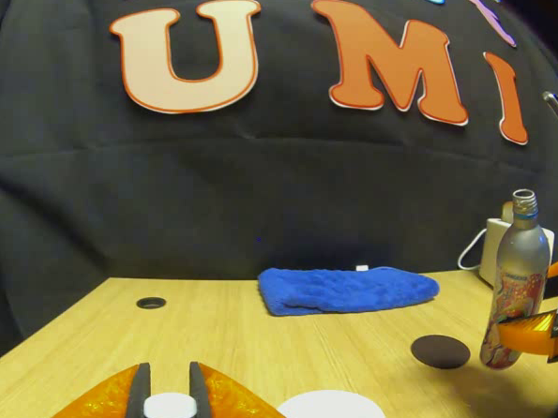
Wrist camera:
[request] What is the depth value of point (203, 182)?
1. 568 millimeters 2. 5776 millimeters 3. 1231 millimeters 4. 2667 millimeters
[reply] 1
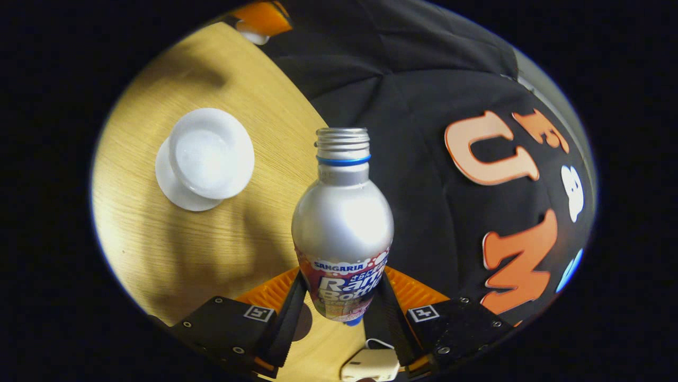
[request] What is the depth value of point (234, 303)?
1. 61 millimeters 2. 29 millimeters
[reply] 1
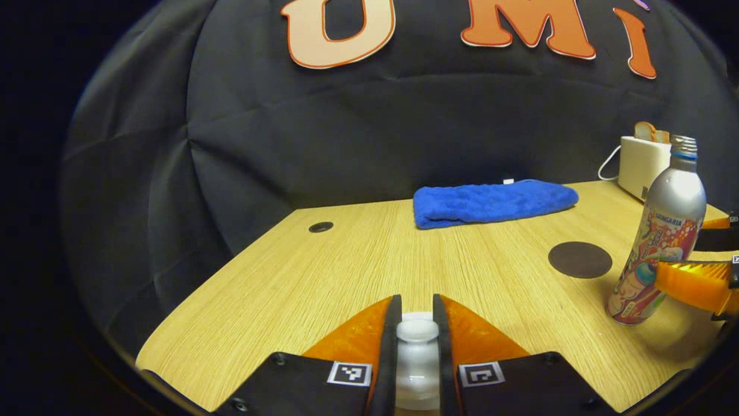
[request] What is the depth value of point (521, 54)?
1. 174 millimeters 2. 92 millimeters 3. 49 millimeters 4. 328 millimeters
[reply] 4
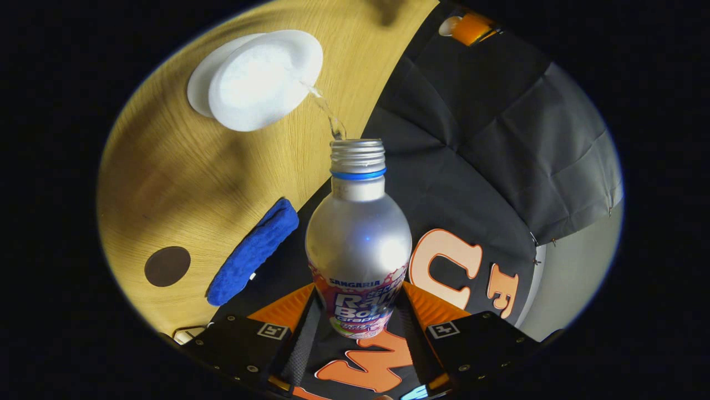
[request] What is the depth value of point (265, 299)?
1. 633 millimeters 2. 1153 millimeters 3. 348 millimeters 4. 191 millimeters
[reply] 3
